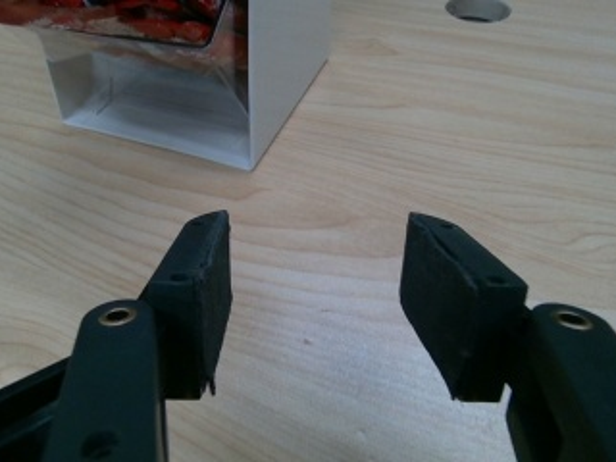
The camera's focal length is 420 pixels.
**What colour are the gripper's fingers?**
The gripper's fingers are black.

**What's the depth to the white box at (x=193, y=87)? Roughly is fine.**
27 cm

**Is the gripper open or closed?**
It is open.

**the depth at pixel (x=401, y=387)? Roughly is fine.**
16 cm

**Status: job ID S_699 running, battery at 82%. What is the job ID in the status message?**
The job ID is S_699.

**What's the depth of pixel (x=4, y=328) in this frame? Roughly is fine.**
17 cm

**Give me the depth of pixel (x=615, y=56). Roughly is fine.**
29 cm

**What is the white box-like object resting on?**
It is resting on a wooden table surface.

